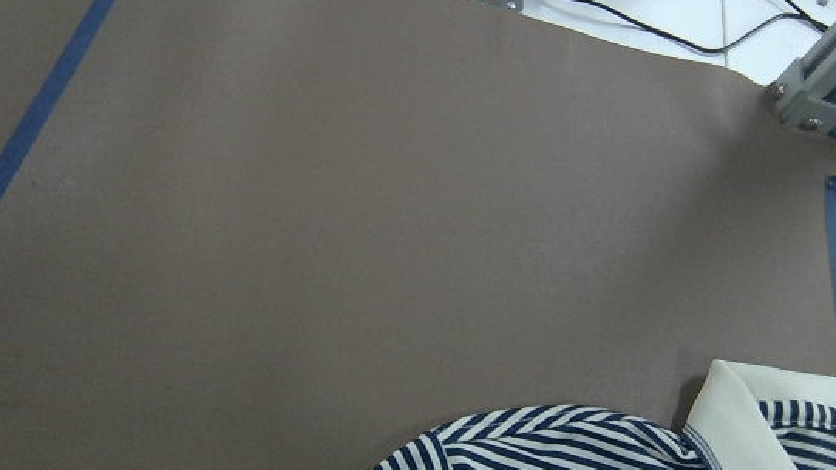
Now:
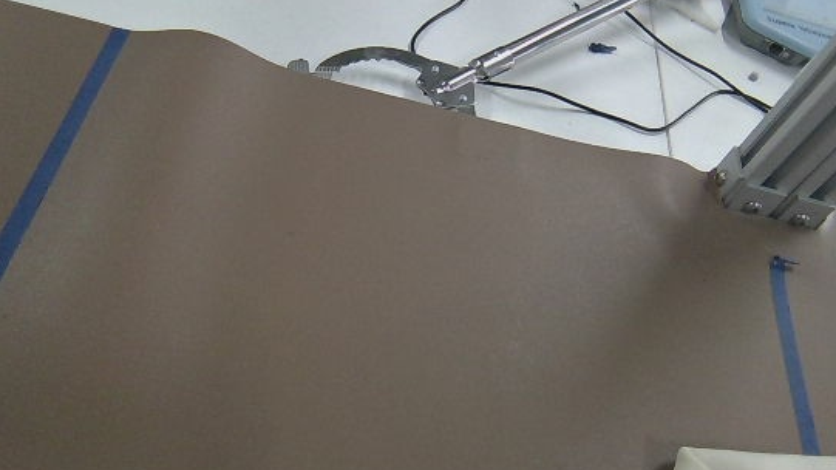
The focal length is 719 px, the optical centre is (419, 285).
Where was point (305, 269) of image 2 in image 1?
[336, 158]
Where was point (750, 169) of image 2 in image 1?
[812, 81]
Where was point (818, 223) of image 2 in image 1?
out of view
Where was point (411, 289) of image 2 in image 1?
[445, 185]
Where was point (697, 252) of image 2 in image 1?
[749, 167]
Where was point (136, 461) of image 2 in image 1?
[159, 333]
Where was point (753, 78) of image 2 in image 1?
[822, 2]
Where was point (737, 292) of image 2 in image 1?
[788, 211]
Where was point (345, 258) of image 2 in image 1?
[378, 150]
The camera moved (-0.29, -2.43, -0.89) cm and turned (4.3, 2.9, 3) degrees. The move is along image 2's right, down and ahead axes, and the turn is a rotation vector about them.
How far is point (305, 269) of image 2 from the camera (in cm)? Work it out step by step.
In image 1: (336, 158)
Lens distortion: small
Corrected for the turn = (336, 158) rotated by (-4.3, -2.9, -3) degrees = (295, 218)
Parallax in y = 218 - 269 = -51 px
Pixels from centre = 218 - 285 = -67 px
Depth = (focal length * move down - pixels from centre * move ahead) / parallax = (719 * (-2.43) - (-67) * (-0.89)) / (-51) = (-1747.17 - 59.63) / (-51) = -1806.8 / (-51) = 35.4 cm
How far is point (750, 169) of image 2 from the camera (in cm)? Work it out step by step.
In image 1: (812, 81)
Lens distortion: small
Corrected for the turn = (812, 81) rotated by (-4.3, -2.9, -3) degrees = (750, 124)
Parallax in y = 124 - 169 = -45 px
Pixels from centre = 124 - 285 = -161 px
Depth = (focal length * move down - pixels from centre * move ahead) / parallax = (719 * (-2.43) - (-161) * (-0.89)) / (-45) = (-1747.17 - 143.29) / (-45) = -1890.46 / (-45) = 42.0 cm
